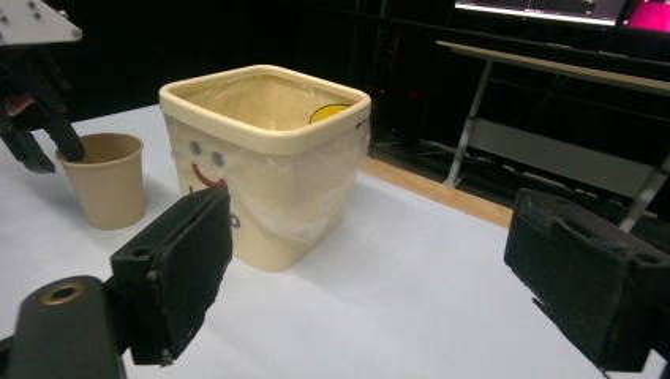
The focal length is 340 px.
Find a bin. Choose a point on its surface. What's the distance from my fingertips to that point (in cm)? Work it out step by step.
Where the fingertips would meet: at (361, 209), depth ≈ 11.2 cm
Bin: at (269, 158), depth ≈ 25.9 cm
Ahead = object depth − fingertip depth = 25.9 − 11.2 = 14.7 cm
Right of the fingertips ≈ -5.8 cm
Down from the fingertips ≈ -2.9 cm
Distance = √(ahead² + right² + down²) = √(14.7² + (-5.8)² + (-2.9)²) = 16.1 cm
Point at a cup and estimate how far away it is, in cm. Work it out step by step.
Pixel: (106, 190)
Opposite edges: (99, 133), (102, 228)
Size in pixels = √((102 − 99)² + (228 − 133)²) = 95 px
Physical size ≈ 9.8 cm
Depth = focal length × physical size ÷ size in pixels = 340 × 9.8 ÷ 95 = 35.1 cm
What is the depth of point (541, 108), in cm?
171.7
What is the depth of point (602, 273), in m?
0.064
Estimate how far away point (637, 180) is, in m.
1.513
